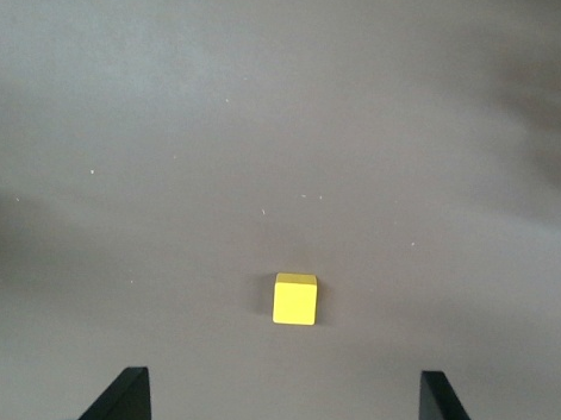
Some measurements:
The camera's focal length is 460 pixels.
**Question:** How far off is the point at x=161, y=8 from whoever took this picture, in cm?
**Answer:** The point at x=161, y=8 sits about 56.3 cm away.

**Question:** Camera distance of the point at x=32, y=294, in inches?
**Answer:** Around 24.5 in.

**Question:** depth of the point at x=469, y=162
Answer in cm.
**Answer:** Roughly 55.2 cm from the viewpoint.

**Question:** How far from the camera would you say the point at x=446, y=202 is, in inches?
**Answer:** Maybe 22.1 in.

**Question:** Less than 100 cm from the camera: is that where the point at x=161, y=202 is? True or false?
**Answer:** True.

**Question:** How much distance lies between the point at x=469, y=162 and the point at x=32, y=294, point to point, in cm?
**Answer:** About 58.3 cm apart.

